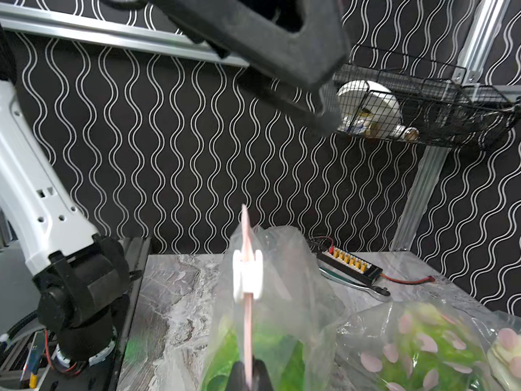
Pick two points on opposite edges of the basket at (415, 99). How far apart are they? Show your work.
Real size ≈ 19.2 cm
Edges: (418, 142), (434, 60)
Size in the image = √((434 - 418)² + (142 - 60)²) = 84 px
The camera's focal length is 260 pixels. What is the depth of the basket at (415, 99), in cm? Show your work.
Depth = focal length · real size / size in the image = 260 · 19.2 / 84 = 59.4 cm
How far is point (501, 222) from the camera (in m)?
0.570
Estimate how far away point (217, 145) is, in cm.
58.1
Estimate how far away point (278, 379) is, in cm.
11.0
